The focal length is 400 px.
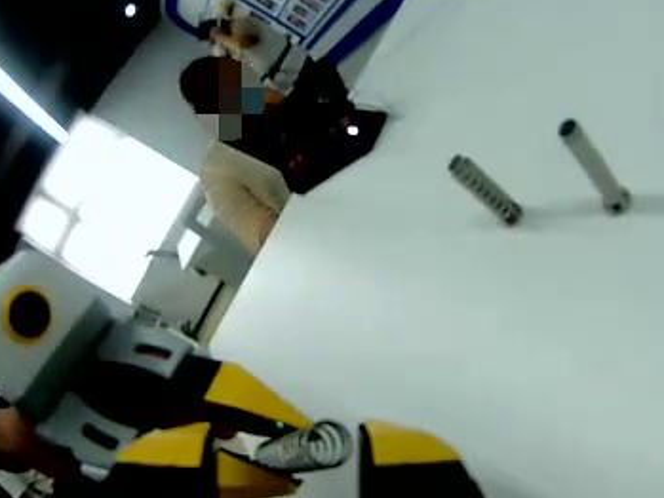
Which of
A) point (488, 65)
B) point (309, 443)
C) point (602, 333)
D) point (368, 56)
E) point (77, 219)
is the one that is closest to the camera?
point (309, 443)

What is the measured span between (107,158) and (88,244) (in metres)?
0.986

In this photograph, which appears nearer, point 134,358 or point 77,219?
point 134,358

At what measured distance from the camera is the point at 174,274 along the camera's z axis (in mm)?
4223

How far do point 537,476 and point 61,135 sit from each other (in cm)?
456.1

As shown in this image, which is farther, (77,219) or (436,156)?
(77,219)

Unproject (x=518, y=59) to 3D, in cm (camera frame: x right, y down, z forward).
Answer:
(17.3, -16.8, 30.4)

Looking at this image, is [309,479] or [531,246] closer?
[531,246]

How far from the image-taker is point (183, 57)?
13.523 feet

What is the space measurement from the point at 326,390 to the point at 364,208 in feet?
0.677

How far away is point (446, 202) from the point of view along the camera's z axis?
0.304m

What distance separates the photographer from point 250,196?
3.310 ft

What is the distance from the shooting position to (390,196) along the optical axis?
15.52 inches

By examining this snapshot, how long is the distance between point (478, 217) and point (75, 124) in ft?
15.479

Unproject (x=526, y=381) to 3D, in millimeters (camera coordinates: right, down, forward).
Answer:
(93, 62, 167)

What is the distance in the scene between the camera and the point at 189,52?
13.572ft

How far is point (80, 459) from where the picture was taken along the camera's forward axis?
0.417 feet

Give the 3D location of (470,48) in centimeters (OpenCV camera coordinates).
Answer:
(16.5, -22.8, 39.8)

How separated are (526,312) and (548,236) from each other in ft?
0.149

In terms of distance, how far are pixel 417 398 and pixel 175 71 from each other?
4.825 m

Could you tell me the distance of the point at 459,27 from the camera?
1.497 feet

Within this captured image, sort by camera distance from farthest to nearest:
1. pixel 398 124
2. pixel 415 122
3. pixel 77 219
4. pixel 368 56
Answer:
1. pixel 77 219
2. pixel 368 56
3. pixel 398 124
4. pixel 415 122

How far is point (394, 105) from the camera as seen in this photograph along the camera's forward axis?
518 millimetres
